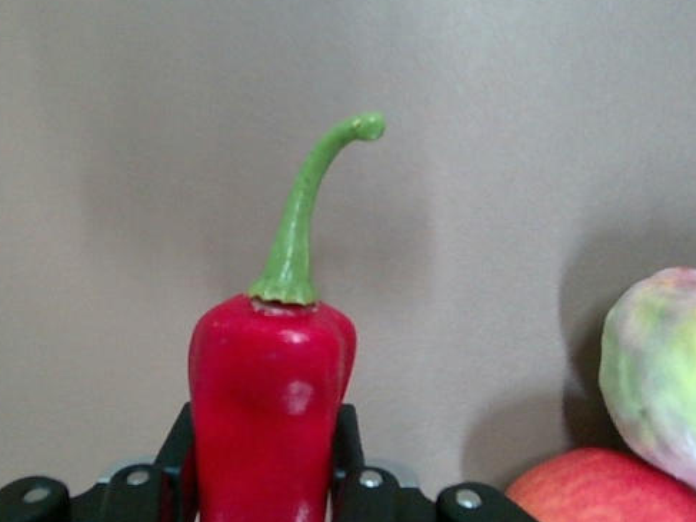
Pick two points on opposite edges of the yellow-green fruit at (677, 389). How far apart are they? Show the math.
Actual span ≈ 6.5 cm
Endpoints: (677, 268), (677, 476)
Span in the image = 476 − 268 = 208 px
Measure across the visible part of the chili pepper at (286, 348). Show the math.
Actual span ≈ 4.1 cm
Endpoints: (194, 336), (354, 357)
Span in the image = √((354 − 194)² + (357 − 336)²) = 161 px
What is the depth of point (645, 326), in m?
0.170
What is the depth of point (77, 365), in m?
0.245
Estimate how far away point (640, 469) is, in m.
0.175
